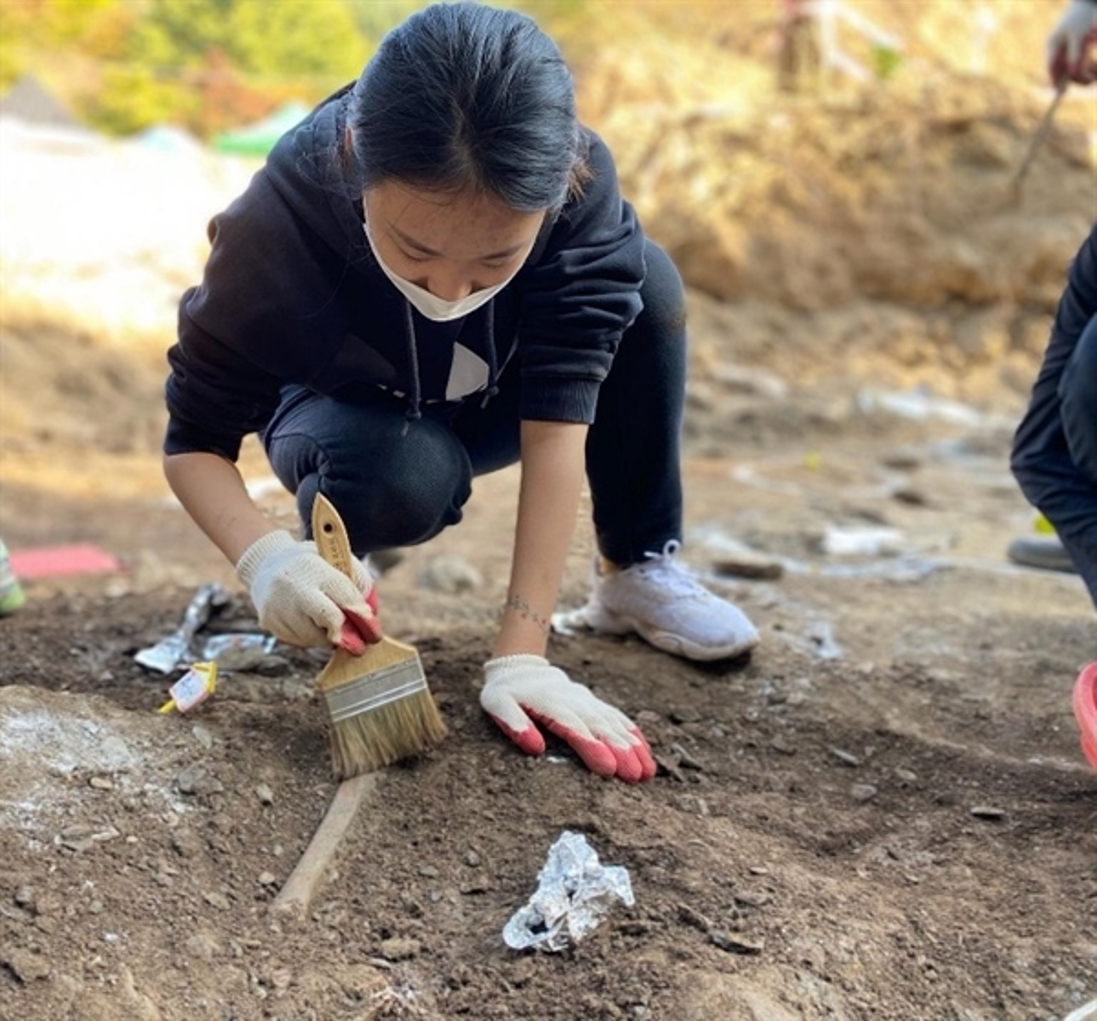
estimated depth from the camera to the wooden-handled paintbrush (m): 1.61
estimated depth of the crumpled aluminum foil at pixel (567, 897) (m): 1.46
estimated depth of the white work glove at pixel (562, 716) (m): 1.65
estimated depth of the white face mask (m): 1.58
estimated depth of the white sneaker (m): 1.91
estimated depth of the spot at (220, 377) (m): 1.65
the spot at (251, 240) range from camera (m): 1.60
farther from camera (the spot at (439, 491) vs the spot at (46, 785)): spot at (439, 491)
